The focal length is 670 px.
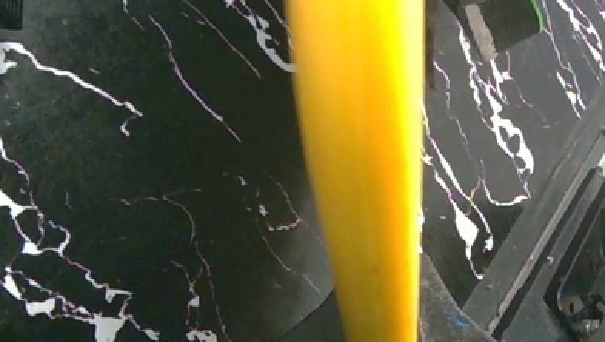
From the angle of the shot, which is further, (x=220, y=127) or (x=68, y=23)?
(x=220, y=127)

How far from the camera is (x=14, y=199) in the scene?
0.204 meters

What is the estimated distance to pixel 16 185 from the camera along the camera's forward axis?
20.6cm

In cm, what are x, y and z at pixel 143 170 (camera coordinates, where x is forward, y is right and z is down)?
(23.1, -5.1, 0.0)

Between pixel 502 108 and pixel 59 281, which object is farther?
pixel 502 108

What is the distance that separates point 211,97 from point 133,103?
3.1 centimetres

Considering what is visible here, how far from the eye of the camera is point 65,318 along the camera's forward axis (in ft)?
0.669

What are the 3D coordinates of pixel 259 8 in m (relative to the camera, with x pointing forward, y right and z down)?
(0.280, -0.016, -0.066)

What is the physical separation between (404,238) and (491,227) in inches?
11.98

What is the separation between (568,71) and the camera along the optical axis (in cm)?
44.7

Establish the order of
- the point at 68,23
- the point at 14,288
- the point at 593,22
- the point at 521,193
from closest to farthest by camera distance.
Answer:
1. the point at 14,288
2. the point at 68,23
3. the point at 521,193
4. the point at 593,22

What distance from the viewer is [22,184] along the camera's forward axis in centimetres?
20.6

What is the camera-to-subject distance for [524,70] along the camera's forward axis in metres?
0.407

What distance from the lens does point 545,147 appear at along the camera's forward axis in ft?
1.321

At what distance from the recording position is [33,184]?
0.683ft

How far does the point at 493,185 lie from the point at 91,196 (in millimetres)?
219

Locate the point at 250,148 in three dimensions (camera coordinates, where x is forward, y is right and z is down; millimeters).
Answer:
(260, -19, -8)

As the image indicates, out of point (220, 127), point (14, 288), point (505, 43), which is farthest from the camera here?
point (220, 127)

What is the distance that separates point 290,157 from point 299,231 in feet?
0.098

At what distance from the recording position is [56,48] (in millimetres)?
223

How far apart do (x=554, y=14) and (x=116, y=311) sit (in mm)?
369

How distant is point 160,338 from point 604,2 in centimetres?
45.7

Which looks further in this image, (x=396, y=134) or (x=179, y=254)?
(x=179, y=254)
